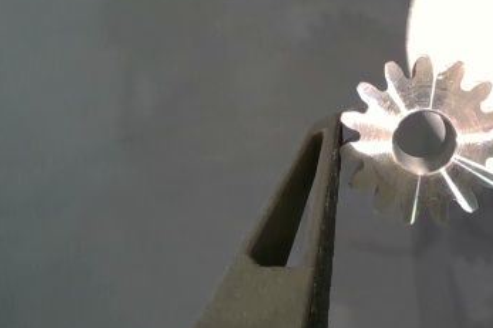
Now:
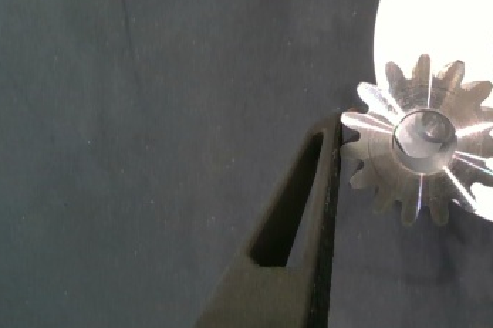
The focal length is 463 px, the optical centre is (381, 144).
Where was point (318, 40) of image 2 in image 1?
[361, 31]
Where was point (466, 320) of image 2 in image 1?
[484, 289]
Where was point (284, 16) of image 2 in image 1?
[332, 9]
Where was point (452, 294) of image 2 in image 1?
[471, 265]
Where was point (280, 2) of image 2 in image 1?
out of view
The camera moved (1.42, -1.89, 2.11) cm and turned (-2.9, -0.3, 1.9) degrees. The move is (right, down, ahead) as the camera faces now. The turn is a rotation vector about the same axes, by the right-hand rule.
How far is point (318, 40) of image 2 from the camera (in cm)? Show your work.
Match in image 1: (361, 31)
Lens distortion: small
Corrected for the turn = (361, 31) rotated by (2.9, 0.3, -1.9) degrees = (359, 7)
Parallax in x = 359 − 318 = 41 px
Pixels from centre = 359 − 381 = -22 px
Depth = (focal length × move right − pixels from centre × move ahead) / parallax = (463 × 1.42 − (-22) × 2.11) / 41 = (657.46 − (-46.42)) / 41 = 703.88 / 41 = 17.2 cm
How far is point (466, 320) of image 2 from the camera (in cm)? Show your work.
Match in image 1: (484, 289)
Lens distortion: small
Corrected for the turn = (484, 289) rotated by (2.9, 0.3, -1.9) degrees = (489, 260)
Parallax in y = 260 − 320 = -60 px
Pixels from centre = 260 − 144 = 116 px
Depth = (focal length × move down − pixels from centre × move ahead) / parallax = (463 × (-1.89) − 116 × 2.11) / (-60) = (-875.07 − 244.76) / (-60) = -1119.83 / (-60) = 18.7 cm
